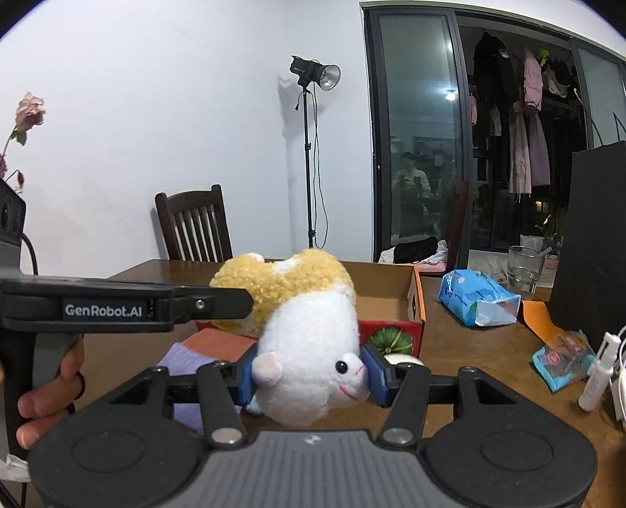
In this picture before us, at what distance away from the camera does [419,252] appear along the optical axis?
1.60 meters

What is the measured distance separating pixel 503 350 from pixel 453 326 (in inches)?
3.81

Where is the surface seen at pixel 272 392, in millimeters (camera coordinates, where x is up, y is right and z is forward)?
(-46, -17, 114)

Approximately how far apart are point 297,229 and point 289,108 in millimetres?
882

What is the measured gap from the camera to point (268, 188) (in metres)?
1.71

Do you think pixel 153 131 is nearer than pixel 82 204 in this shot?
No

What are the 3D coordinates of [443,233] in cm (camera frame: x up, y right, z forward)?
(35.3, 92.0, 190.5)

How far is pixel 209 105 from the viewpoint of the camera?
1.08 metres

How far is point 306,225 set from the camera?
2.04 meters

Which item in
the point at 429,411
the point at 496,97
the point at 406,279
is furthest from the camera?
the point at 496,97

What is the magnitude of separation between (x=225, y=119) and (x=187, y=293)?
1400 mm

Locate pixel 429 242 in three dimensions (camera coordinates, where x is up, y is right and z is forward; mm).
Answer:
(239, 689, 1620)

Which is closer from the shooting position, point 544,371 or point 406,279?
point 544,371

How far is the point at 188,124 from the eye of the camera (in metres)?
1.00

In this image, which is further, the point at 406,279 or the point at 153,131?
the point at 153,131

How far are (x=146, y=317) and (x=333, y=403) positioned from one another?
0.09 m

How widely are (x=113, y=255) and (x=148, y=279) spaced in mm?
203

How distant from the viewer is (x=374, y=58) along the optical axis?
1.51 metres

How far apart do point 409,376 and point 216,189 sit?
4.234ft

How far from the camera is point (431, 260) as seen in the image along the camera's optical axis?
1537mm

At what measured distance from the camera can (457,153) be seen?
5.339 feet

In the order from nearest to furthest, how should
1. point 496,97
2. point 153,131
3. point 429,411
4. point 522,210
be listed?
point 429,411 → point 153,131 → point 496,97 → point 522,210

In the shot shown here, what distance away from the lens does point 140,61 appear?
0.66 m
